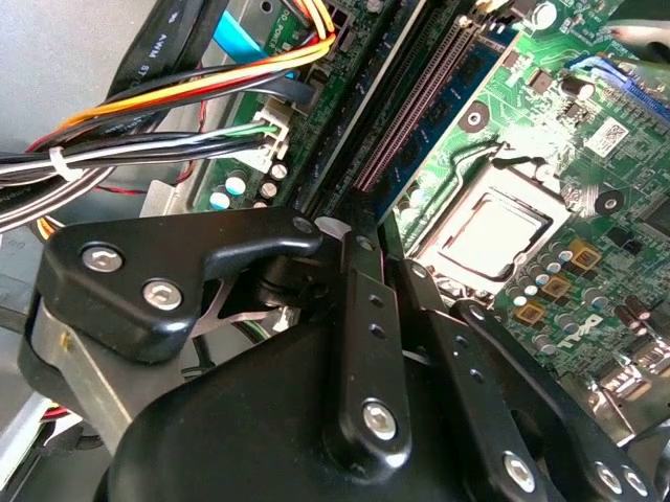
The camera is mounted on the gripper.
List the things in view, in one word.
Gripper, motherboard, cables, screws, capacitors
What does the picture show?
A black robotic gripper reaches over a green computer motherboard, with bundles of colored cables to the left.
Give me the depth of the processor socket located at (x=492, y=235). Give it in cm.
17.9
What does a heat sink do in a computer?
Draws heat away from components
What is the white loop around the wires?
A cable tie
